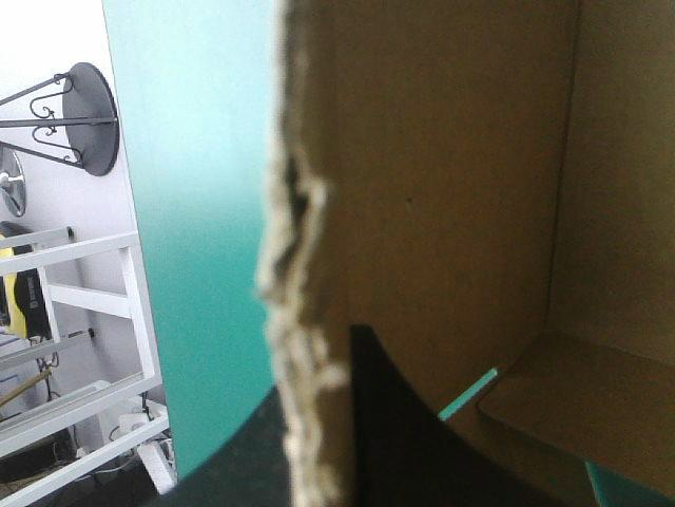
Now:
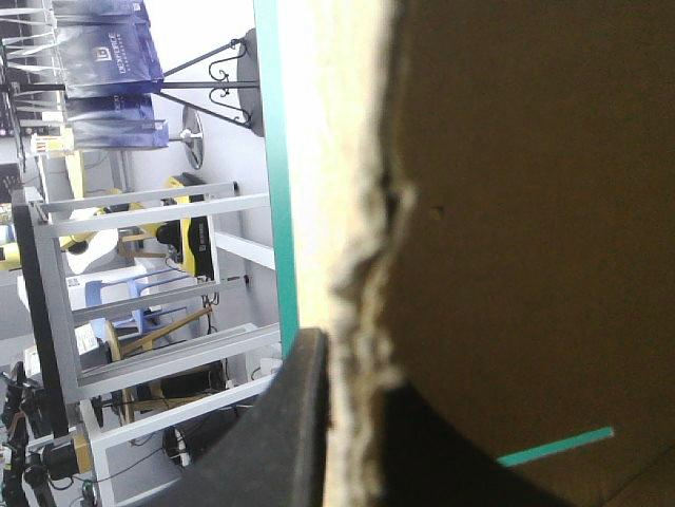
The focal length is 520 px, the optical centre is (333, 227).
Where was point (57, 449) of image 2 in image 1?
out of view
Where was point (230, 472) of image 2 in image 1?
on the gripper
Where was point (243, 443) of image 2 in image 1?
on the gripper
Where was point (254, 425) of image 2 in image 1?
on the gripper
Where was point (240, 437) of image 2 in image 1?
on the gripper
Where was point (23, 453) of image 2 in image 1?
out of view
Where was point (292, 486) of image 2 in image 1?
on the gripper
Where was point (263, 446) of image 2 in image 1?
on the gripper
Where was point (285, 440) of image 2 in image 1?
on the gripper
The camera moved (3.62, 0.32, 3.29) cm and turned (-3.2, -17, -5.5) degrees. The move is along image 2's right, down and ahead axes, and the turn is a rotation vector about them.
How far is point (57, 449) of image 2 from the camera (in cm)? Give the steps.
In image 1: out of view, so can't triangulate
Estimated depth ≈ 131.2 cm
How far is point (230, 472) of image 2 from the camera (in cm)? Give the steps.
In image 1: it moves with the camera, so can't triangulate
Estimated depth ≈ 6.6 cm
